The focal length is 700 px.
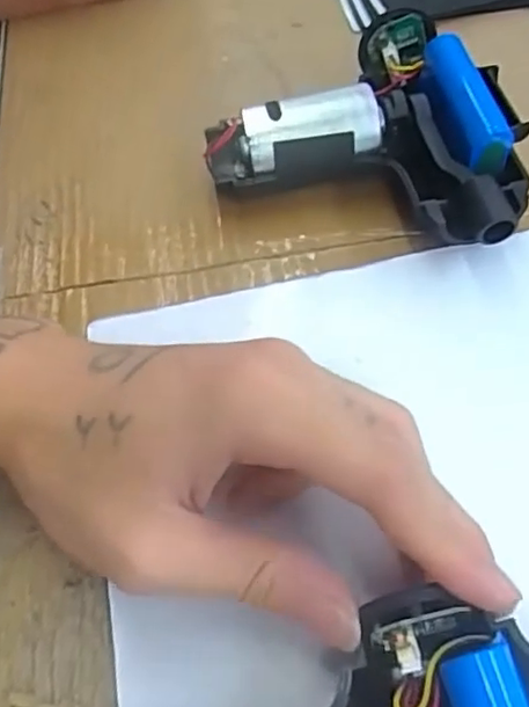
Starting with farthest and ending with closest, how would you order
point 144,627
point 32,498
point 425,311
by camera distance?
point 425,311
point 144,627
point 32,498

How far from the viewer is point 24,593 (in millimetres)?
237

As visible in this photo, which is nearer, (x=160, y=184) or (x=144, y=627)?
(x=144, y=627)

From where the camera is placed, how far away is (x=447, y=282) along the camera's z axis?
0.29 m

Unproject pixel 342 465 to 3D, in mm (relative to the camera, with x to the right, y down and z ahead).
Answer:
(20, 28, 181)

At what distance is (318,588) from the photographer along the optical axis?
0.642ft

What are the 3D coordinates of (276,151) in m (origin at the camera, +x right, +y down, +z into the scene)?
(0.005, -0.087, 0.296)

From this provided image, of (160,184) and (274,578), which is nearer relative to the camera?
(274,578)

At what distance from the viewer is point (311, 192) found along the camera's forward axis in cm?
30.9

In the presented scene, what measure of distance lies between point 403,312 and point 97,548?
161 mm

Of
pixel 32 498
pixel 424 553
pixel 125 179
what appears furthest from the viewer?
pixel 125 179

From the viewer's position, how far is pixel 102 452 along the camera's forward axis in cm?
19.4

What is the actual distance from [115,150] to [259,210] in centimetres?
8.6

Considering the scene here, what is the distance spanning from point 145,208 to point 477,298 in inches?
6.00

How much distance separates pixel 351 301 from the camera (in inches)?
11.64

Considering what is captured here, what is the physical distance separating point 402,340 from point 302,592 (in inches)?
5.32

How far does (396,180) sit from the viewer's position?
11.76 inches

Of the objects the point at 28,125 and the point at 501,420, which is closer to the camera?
the point at 501,420

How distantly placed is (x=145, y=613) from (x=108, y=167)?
8.05 inches

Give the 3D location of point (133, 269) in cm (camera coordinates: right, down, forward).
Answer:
(-5.7, -3.7, 30.2)

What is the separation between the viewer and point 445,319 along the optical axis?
29.4 cm

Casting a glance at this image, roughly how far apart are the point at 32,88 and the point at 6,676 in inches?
10.93

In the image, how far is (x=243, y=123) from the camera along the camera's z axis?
11.56 inches
